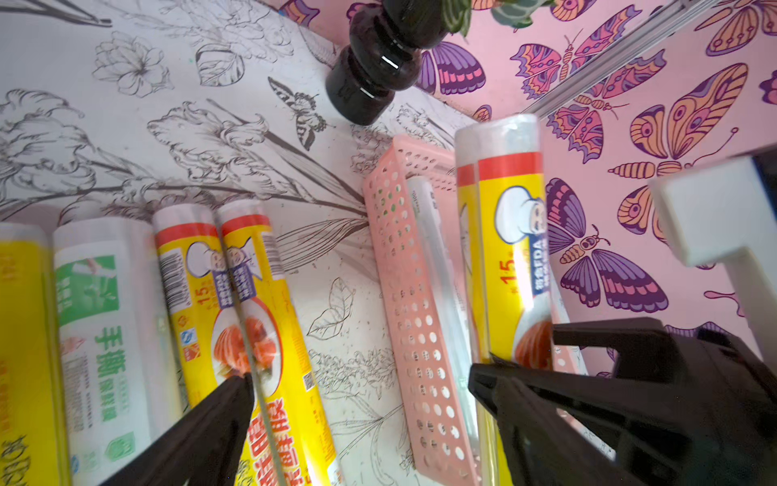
the basket at x=403, y=260 offset from gripper (L/R): right by 30 mm
fingers to the basket at x=403, y=260 forward along the approach axis: 188 mm
